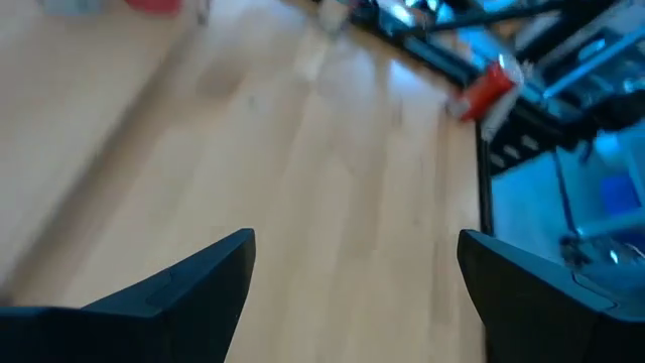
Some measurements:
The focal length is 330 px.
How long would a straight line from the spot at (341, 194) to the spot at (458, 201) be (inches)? 9 inches.
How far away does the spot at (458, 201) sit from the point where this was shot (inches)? 21 inches.
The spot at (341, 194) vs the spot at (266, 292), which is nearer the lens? The spot at (266, 292).
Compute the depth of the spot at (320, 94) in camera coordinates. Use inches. 19 inches.
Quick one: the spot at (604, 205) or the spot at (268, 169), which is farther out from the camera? The spot at (604, 205).
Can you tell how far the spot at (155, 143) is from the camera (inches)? 14 inches.
